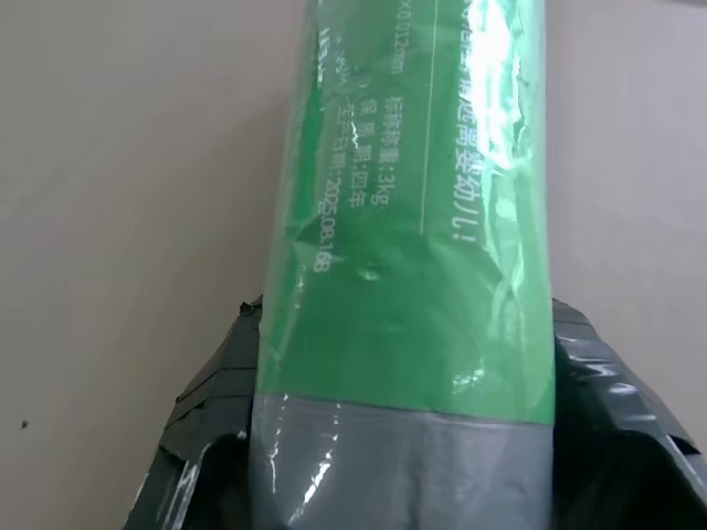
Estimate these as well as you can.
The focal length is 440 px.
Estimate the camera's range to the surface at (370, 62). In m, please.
Roughly 0.063 m
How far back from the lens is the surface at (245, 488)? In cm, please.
Roughly 6.2 cm
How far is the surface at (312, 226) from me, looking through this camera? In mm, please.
Roughly 61 mm
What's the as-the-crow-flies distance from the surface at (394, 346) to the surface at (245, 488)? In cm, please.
Roughly 3.1 cm
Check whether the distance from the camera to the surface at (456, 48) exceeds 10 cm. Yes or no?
No
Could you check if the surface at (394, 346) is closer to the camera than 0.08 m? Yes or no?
Yes
